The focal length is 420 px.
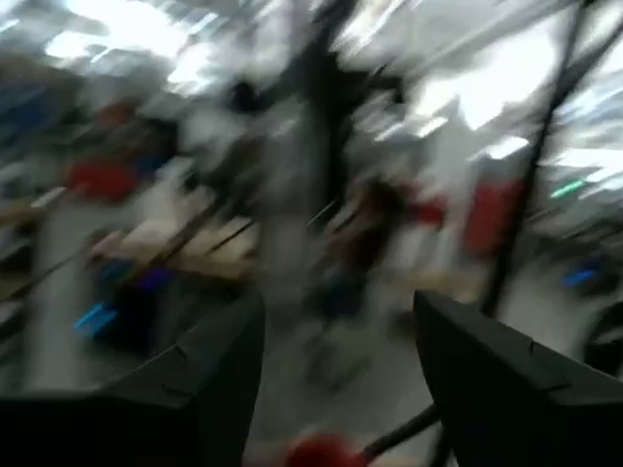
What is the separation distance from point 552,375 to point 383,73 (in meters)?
0.39

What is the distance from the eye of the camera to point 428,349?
0.09 meters

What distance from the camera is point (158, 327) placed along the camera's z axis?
2.35 metres

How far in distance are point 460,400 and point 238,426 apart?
4.3cm

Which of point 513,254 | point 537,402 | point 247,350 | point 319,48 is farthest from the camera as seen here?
point 513,254

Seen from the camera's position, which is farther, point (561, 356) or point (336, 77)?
point (336, 77)

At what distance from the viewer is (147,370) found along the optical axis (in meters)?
0.06

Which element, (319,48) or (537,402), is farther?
(319,48)

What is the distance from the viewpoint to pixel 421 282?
3438 mm

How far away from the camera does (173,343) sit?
2356 mm

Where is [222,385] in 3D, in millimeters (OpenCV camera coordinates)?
(-14, 24, 67)

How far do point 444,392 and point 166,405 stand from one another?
59 mm

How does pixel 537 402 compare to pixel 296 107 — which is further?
pixel 296 107

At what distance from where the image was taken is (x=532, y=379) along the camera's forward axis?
61 millimetres

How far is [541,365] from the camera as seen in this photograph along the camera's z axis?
65 millimetres

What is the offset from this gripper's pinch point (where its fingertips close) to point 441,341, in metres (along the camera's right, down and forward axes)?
(0.019, 0.002, -0.022)

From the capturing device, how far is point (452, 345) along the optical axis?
0.273 ft

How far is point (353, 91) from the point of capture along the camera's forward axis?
0.39m

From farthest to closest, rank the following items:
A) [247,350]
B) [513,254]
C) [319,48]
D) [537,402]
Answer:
[513,254], [319,48], [247,350], [537,402]

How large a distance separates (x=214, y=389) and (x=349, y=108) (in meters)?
0.37

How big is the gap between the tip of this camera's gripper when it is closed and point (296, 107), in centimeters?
32.2

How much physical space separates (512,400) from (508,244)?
2.324 feet

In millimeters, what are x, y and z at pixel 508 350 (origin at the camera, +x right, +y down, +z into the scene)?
(33, 20, 70)

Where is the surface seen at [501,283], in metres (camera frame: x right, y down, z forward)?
(0.325, 0.086, 0.723)

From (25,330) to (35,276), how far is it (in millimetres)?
243

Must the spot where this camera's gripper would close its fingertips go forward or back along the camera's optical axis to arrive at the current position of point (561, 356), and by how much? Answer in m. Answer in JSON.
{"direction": "back", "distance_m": 0.041}
